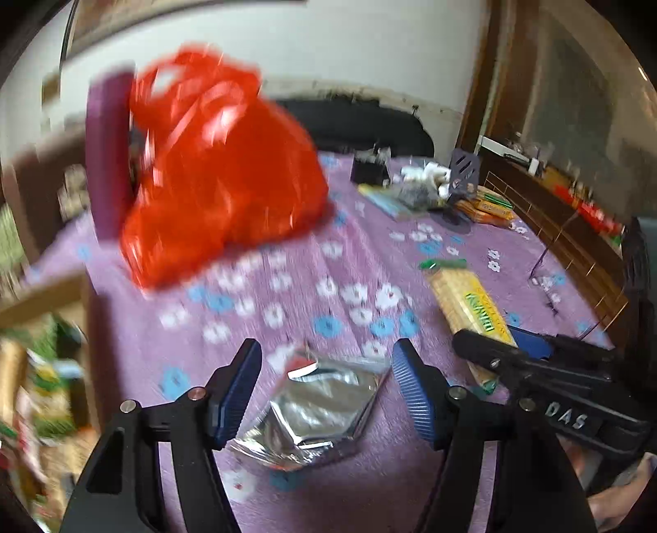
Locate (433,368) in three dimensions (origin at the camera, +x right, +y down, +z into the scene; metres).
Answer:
(0.042, 0.037, 0.090)

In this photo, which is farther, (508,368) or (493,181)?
(493,181)

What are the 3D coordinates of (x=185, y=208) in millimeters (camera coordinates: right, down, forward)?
(-127, -60, 194)

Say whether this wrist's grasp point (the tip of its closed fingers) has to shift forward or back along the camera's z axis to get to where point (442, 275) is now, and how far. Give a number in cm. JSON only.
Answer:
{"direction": "forward", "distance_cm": 3.6}

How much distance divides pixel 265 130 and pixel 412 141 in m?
1.344

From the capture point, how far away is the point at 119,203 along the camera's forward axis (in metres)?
0.224

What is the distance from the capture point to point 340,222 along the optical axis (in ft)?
1.022

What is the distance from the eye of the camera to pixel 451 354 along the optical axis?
195mm

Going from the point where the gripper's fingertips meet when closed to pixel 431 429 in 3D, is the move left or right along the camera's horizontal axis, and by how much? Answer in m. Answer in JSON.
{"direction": "right", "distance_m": 0.032}

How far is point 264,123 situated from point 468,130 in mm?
1585

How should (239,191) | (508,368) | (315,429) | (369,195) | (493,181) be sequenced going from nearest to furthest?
1. (508,368)
2. (315,429)
3. (239,191)
4. (369,195)
5. (493,181)

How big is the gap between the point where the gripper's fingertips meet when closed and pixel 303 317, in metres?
0.079

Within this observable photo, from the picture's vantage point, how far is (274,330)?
0.195 meters

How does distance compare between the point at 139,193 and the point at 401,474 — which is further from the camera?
the point at 139,193

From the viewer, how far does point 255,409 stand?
0.146 m

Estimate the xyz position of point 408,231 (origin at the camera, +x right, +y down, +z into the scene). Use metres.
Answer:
(0.113, -0.063, 0.336)

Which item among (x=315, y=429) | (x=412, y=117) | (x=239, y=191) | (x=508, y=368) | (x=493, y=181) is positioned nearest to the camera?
(x=508, y=368)

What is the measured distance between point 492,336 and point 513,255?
11.27 inches

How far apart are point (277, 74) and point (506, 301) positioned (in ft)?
5.262

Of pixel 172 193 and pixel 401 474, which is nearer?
pixel 401 474

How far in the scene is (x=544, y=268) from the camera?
1.039ft

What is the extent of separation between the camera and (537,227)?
0.768 metres

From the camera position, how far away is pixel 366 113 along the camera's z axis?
47.01 inches

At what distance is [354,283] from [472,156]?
312 millimetres

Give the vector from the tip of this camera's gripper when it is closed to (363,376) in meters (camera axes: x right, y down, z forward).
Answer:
(0.024, 0.031, 0.026)

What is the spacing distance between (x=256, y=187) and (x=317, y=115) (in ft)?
4.011

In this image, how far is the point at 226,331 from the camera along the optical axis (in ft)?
0.613
